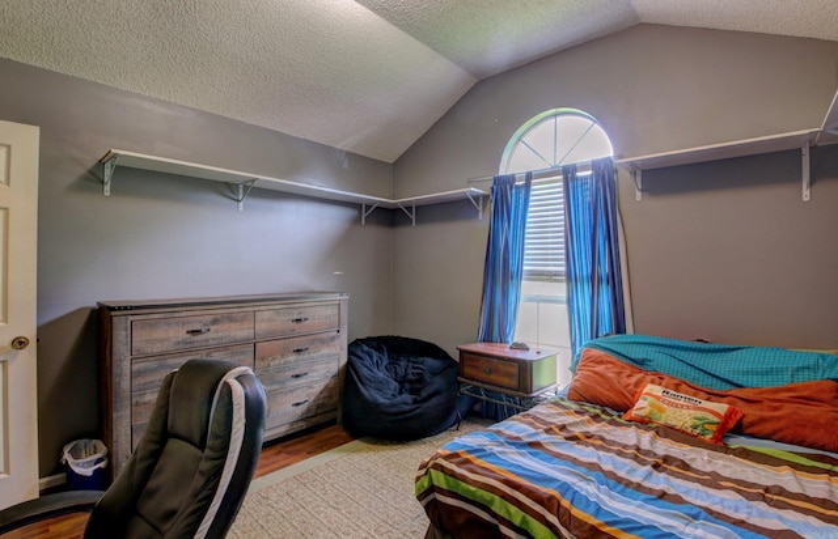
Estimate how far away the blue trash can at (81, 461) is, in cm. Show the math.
Endpoints: (84, 438), (84, 489)
Physical span: about 28.2 cm
Span in pixels = 489 - 438 = 51 px
Focal length: about 410 px
Depth = focal length * physical span / span in pixels = 410 * 28.2 / 51 = 226.7 cm
